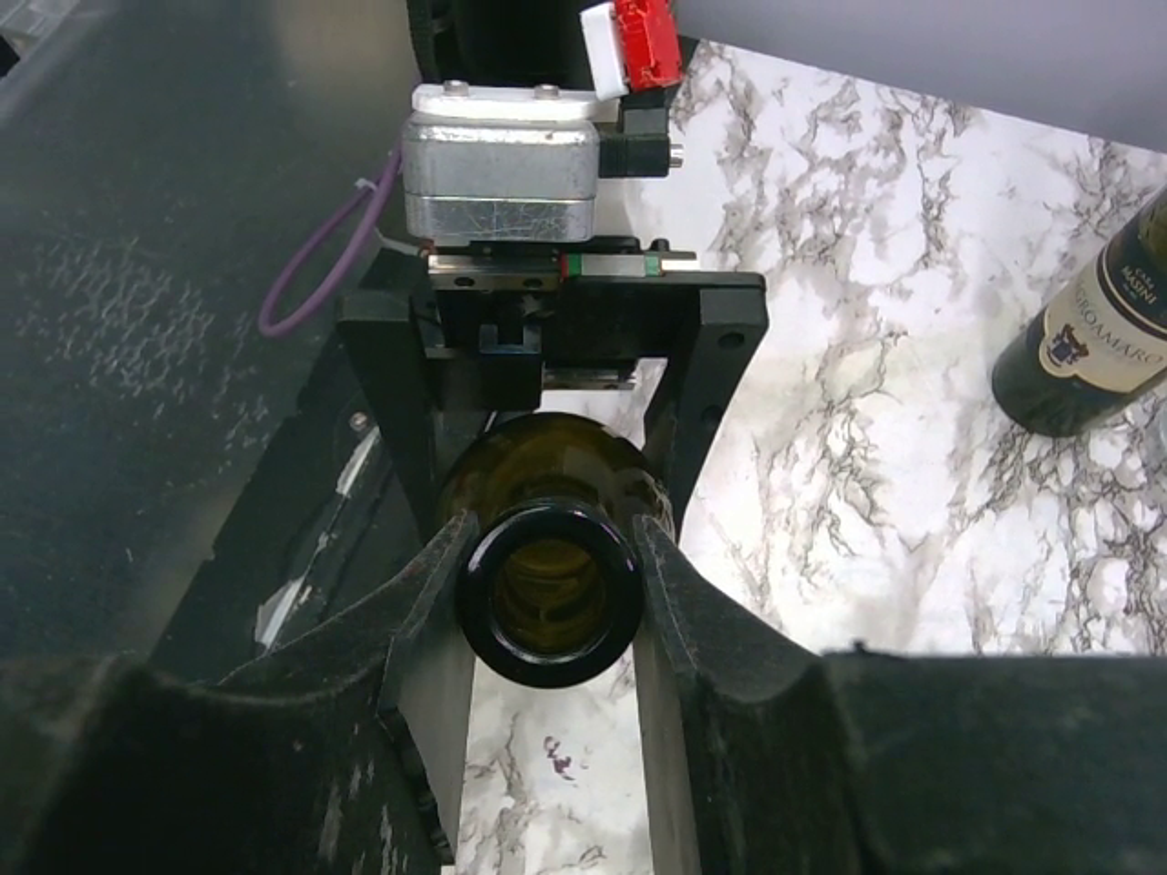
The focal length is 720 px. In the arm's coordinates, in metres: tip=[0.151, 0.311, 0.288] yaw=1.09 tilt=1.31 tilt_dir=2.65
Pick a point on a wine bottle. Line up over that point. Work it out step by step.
Wine bottle: pixel (1091, 354)
Spot straight below the gripper: (561, 536)
Offset right in the image ≈ 0.289 m
Offset up in the image ≈ 0.163 m
Image right, in the arm's axes = (cos(yaw), sin(yaw)) = (cos(1.09), sin(1.09)) = (0.462, 0.887)
Image up, in the arm's axes = (-sin(yaw), cos(yaw)) = (-0.887, 0.462)
Move = offset right · image right + offset up · image up = 0.289 · (0.462, 0.887) + 0.163 · (-0.887, 0.462) = (-0.011, 0.332) m
New position = tip + move = (0.151, 0.311) + (-0.011, 0.332) = (0.140, 0.643) m
Distance to move = √((-0.011)² + 0.332²) = 0.332 m
Lined up already (within 0.02 m)? 0.332 ≥ 0.02, so no
